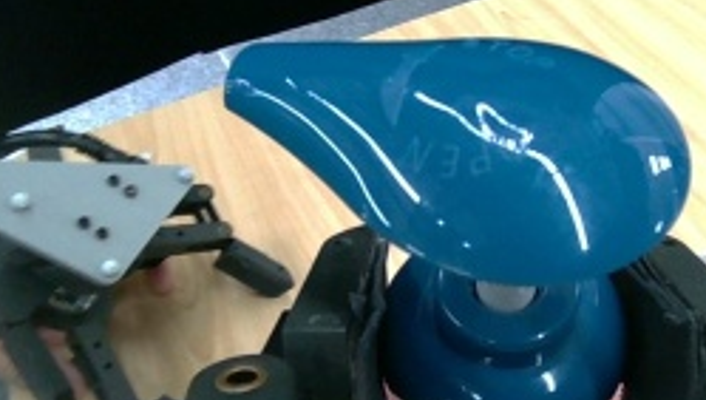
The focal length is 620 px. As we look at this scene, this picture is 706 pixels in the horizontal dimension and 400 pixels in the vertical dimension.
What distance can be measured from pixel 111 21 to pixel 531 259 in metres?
1.372

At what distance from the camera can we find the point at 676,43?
17.78 inches

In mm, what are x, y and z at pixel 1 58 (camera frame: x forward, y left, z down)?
(1248, 634, -256)

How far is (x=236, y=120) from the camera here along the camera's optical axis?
18.32 inches

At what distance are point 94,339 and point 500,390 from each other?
250 mm

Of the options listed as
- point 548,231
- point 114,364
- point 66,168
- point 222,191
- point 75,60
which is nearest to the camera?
point 548,231

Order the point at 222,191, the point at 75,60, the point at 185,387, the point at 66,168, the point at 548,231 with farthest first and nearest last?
1. the point at 75,60
2. the point at 222,191
3. the point at 185,387
4. the point at 66,168
5. the point at 548,231

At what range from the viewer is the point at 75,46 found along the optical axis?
4.249 feet

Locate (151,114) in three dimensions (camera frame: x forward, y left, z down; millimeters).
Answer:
(483, 145, -62)

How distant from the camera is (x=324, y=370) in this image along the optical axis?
68mm

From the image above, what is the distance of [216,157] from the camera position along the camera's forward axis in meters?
0.442

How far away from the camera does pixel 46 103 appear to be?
1.350 metres

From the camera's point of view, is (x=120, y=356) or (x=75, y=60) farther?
(x=75, y=60)

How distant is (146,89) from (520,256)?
162.6 cm

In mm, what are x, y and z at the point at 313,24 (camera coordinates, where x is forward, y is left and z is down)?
(1484, 84, -406)

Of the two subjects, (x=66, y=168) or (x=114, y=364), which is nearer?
(x=66, y=168)

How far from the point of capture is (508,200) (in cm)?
5.2

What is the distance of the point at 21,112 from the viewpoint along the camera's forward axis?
1.338 m

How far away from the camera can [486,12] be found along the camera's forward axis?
511 millimetres

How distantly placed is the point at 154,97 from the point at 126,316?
4.148 feet

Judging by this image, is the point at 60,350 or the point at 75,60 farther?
the point at 75,60

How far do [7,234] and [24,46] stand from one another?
116.7 centimetres

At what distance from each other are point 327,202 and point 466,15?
221 mm
